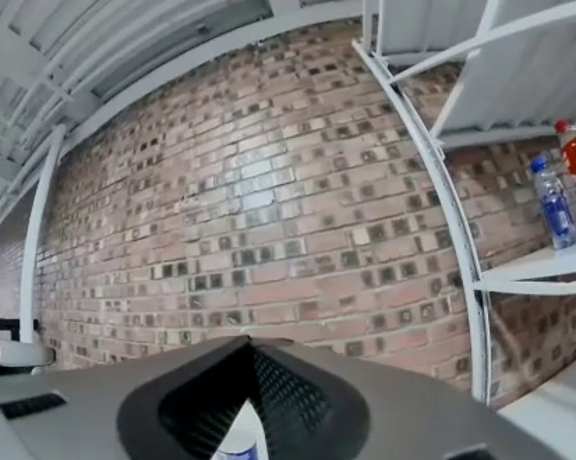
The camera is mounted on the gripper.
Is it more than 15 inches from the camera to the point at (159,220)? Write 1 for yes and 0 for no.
1
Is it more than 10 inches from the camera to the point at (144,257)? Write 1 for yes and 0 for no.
1
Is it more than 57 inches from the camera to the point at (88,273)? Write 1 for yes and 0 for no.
0
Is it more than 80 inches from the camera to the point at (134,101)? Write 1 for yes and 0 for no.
0
